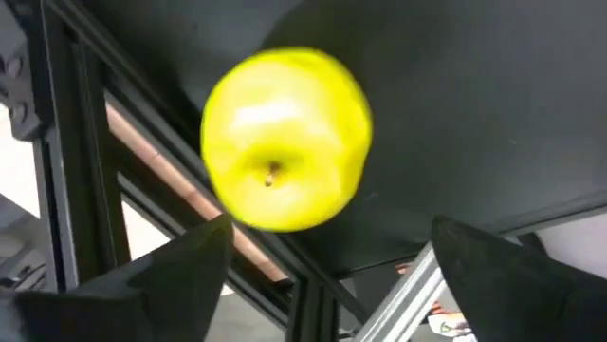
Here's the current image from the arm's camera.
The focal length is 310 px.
**Question:** The green apple, left of the hand or right of it?
**Answer:** Should be left.

**Question:** Find the gripper-frame vertical offset from the pointing axis to the green apple. Roughly is fine.
**Answer:** Approximately 3 centimetres up.

